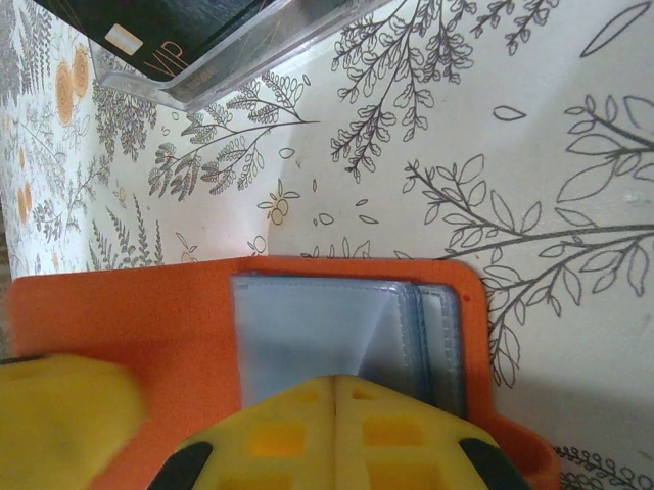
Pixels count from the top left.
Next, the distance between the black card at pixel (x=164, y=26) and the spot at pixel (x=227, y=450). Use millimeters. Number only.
109
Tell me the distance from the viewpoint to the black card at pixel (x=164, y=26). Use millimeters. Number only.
109
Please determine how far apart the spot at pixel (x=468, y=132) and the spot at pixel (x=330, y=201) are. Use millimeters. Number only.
39
